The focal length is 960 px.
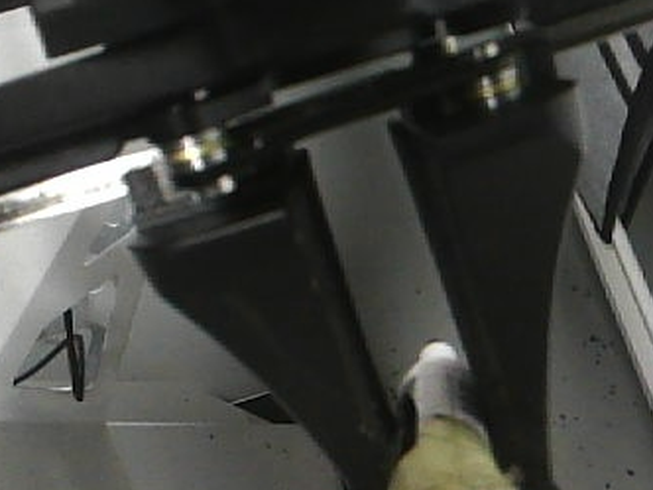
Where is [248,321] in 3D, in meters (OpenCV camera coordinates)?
(-0.010, 0.010, 0.129)

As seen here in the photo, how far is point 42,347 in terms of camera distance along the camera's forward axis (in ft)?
1.664

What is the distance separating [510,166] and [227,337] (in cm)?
4.3

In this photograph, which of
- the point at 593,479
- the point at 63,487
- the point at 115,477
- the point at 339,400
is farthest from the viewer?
the point at 593,479

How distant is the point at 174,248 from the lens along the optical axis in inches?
4.81

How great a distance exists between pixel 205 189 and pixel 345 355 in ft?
0.096

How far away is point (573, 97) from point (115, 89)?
56 millimetres

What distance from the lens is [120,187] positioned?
0.133 m

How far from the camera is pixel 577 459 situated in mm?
1065

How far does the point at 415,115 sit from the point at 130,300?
1.380 feet

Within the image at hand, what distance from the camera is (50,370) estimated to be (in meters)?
0.521

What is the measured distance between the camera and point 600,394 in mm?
1086

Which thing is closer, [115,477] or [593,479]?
[115,477]

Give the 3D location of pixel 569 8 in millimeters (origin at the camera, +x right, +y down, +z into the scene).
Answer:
(31, -31, 124)

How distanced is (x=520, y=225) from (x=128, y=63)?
5.3 centimetres

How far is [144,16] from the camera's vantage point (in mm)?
112

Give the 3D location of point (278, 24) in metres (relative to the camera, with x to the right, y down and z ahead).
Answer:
(-0.005, -0.024, 0.110)

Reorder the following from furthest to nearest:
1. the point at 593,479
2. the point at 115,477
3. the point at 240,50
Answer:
the point at 593,479
the point at 115,477
the point at 240,50

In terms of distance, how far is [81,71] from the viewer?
12.0 cm

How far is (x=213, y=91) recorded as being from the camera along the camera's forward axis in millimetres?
118

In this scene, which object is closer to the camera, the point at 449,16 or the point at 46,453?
the point at 449,16

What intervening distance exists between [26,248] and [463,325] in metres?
0.353

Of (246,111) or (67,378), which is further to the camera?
(67,378)
